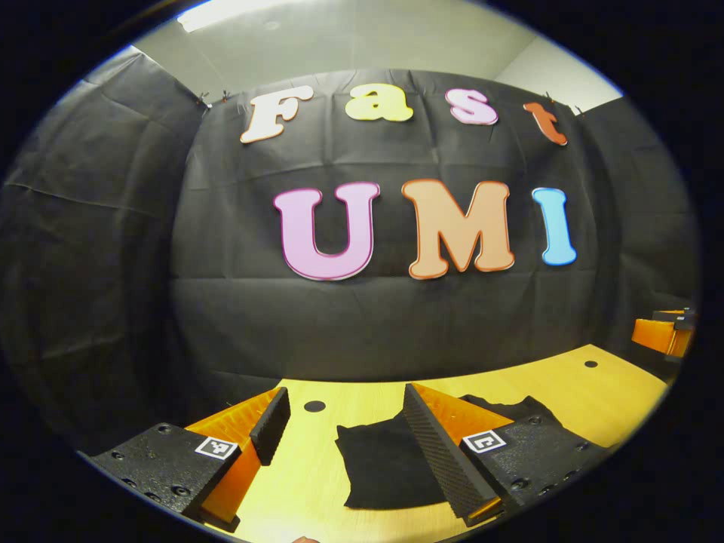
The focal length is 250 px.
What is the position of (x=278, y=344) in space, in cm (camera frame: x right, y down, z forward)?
(-24.4, 24.6, 64.6)

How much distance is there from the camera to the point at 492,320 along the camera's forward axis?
61.9cm

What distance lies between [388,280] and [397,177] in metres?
0.336

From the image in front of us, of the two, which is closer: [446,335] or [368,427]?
[368,427]

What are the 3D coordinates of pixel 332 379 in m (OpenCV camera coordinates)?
(-0.084, 0.371, 0.648)

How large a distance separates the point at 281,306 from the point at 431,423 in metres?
0.614

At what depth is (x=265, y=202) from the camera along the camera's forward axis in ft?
2.177

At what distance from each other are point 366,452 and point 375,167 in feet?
2.583

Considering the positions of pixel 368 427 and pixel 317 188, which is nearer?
pixel 368 427

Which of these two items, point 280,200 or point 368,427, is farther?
point 280,200

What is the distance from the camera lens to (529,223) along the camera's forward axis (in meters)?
0.602

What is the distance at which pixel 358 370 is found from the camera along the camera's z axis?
644 millimetres

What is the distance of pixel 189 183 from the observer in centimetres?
68.4

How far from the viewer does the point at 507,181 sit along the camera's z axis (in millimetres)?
605

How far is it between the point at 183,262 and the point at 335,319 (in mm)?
578

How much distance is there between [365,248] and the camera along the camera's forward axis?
0.635 meters

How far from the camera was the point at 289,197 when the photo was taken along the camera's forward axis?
25.86 inches
